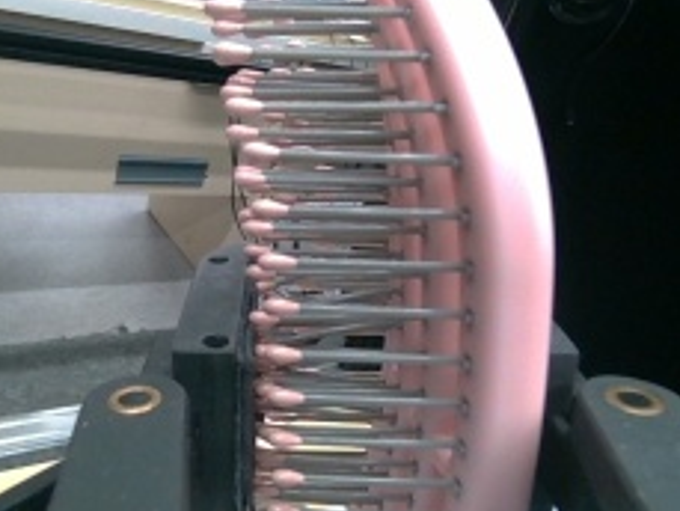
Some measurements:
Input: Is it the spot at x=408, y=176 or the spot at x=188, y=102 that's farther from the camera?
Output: spot at x=188, y=102
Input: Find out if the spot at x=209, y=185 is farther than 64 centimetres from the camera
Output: yep
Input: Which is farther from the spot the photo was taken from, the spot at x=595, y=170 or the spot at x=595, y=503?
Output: spot at x=595, y=170
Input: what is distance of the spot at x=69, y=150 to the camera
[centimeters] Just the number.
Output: 126
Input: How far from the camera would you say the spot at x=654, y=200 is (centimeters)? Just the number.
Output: 121
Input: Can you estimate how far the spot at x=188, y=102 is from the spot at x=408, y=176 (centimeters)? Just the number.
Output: 133
